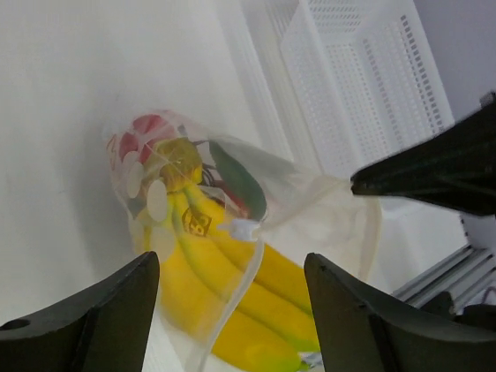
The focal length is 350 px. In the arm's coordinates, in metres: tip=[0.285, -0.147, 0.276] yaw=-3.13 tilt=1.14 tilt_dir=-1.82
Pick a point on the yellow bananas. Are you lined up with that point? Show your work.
Yellow bananas: at (237, 309)
Where the gripper would land if it went straight down: (117, 274)
Offset right in the image ≈ 0.052 m
Offset up in the image ≈ -0.028 m
Image right, in the arm's axes = (cos(yaw), sin(yaw)) = (cos(-3.13), sin(-3.13)) = (-1.000, -0.012)
Image up, in the arm's axes = (-sin(yaw), cos(yaw)) = (0.012, -1.000)
Move = offset right * image right + offset up * image up = 0.052 * (-1.000, -0.012) + (-0.028) * (0.012, -1.000) = (-0.052, 0.027) m
Target = tip + move = (0.285, -0.147) + (-0.052, 0.027) = (0.233, -0.120) m
Distance to move = sqrt((-0.052)^2 + 0.027^2) = 0.059 m
Lined up (within 0.02 m)? 0.059 >= 0.02, so no
